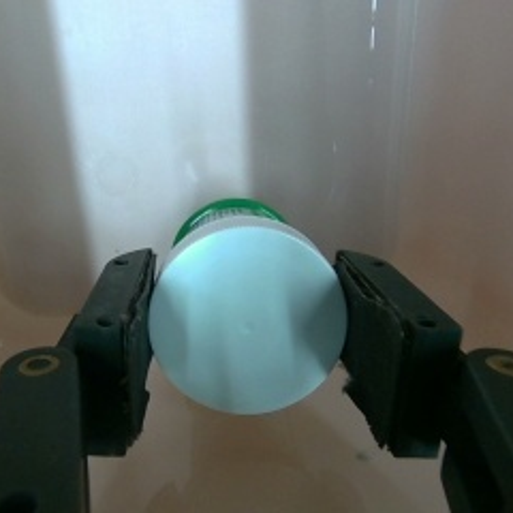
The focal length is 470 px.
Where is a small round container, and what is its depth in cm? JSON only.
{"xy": [249, 313], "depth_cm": 7.5}
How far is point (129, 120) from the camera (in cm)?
14.6
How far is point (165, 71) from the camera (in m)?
0.142
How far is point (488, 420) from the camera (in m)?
0.056
